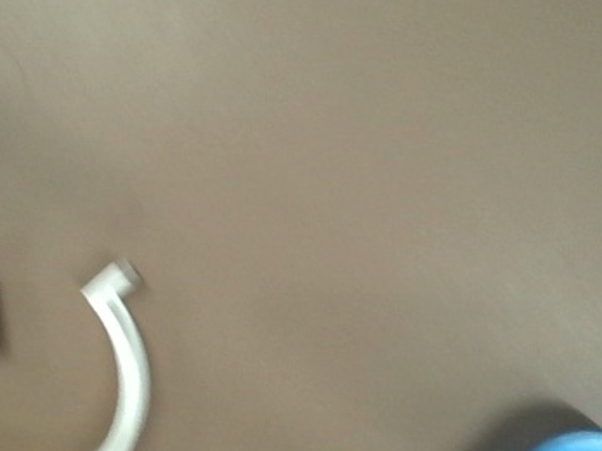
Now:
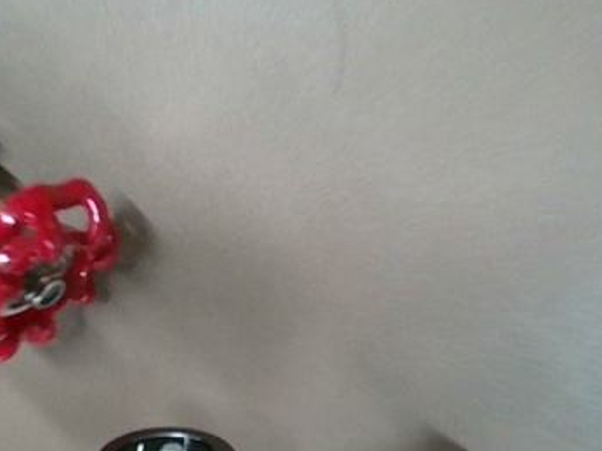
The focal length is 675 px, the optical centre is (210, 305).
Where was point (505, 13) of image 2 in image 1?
[85, 60]
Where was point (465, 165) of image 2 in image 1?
[86, 125]
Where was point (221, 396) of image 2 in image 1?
[8, 253]
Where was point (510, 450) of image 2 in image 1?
[140, 252]
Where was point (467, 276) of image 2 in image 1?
[100, 174]
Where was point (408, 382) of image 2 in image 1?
[88, 228]
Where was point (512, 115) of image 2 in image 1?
[99, 101]
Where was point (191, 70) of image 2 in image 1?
out of view
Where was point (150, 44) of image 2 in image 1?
out of view
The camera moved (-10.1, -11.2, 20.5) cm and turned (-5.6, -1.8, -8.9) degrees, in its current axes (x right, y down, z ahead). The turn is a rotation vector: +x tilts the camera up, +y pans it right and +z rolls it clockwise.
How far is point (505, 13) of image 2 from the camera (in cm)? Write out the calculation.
Match in image 1: (85, 60)
Lens distortion: small
Corrected for the turn = (85, 60) rotated by (5.6, 1.8, 8.9) degrees = (148, -32)
Shift in x = 148 - 505 = -357 px
Pixels from centre = 148 - 210 = -62 px
Depth = (focal length * move right - pixels from centre * move ahead) / shift = (675 * (-10.1) - (-62) * 20.5) / (-357) = (-6817.5 - (-1271)) / (-357) = -5546.5 / (-357) = 15.5 cm
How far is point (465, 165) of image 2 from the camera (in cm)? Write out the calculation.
Match in image 1: (86, 125)
Lens distortion: small
Corrected for the turn = (86, 125) rotated by (5.6, 1.8, 8.9) degrees = (139, 37)
Shift in x = 139 - 465 = -326 px
Pixels from centre = 139 - 210 = -71 px
Depth = (focal length * move right - pixels from centre * move ahead) / shift = (675 * (-10.1) - (-71) * 20.5) / (-326) = (-6817.5 - (-1455.5)) / (-326) = -5362 / (-326) = 16.4 cm
